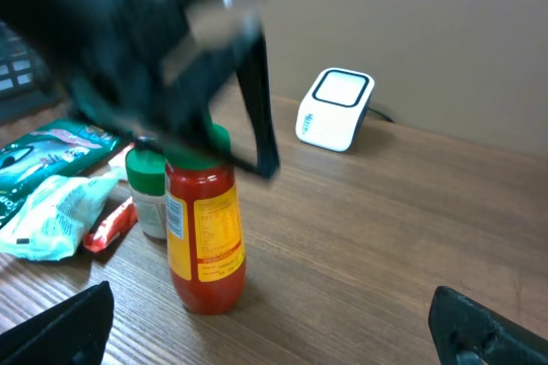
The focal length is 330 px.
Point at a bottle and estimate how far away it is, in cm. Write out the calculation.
Location: (206, 249)
Opposite edges: (168, 232), (241, 230)
Size in the image = sqrt((241 - 168)^2 + (232 - 230)^2) = 73 px
Actual size: about 5.0 cm
Distance from the camera = focal length * actual size / size in the image = 330 * 5.0 / 73 = 22.6 cm
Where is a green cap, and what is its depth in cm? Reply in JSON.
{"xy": [145, 162], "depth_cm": 28.6}
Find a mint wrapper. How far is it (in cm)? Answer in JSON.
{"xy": [64, 147], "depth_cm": 42.7}
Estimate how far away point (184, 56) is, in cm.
12.3
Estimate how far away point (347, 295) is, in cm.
29.2
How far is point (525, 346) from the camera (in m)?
0.062
